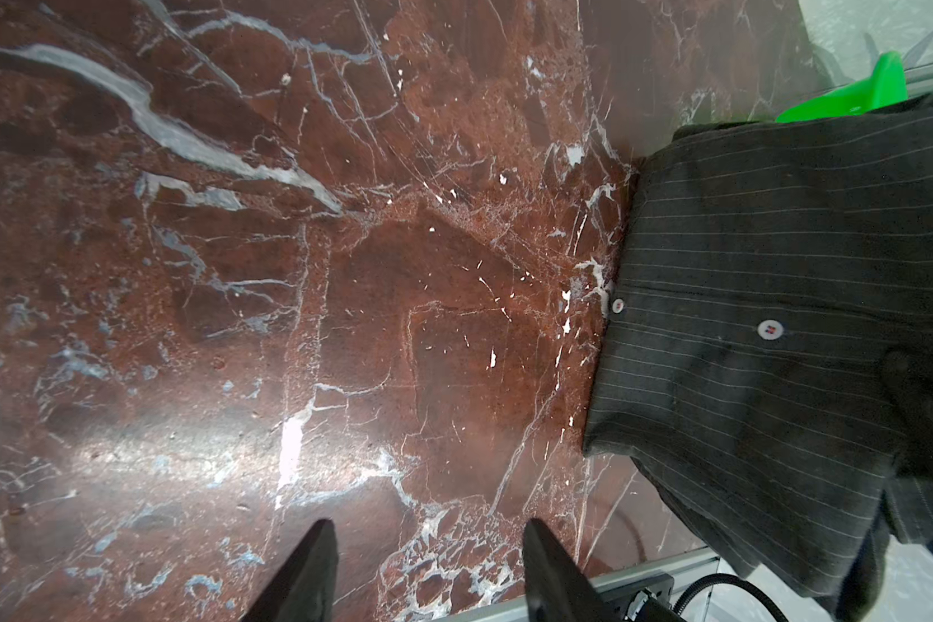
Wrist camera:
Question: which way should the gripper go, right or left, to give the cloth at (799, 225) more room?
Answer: left

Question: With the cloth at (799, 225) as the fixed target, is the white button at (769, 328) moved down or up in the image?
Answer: up

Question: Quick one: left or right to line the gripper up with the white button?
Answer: right

